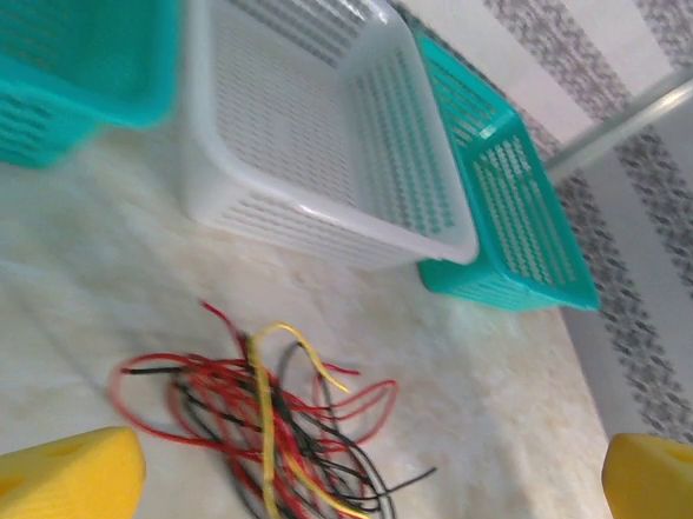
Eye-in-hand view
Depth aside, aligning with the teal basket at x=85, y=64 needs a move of 20.2 cm to the left and 7.1 cm up.
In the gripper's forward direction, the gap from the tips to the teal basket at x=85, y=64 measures 28.7 cm.
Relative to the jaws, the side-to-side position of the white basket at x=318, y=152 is 5.7 cm to the left.
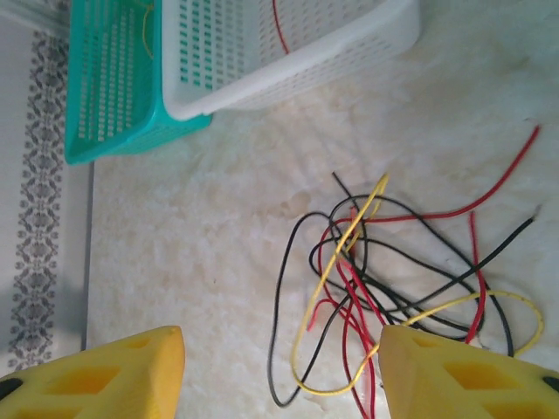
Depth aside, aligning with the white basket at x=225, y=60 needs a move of 6.1 cm to the left and 5.9 cm up.
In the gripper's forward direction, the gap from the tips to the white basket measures 36.0 cm.
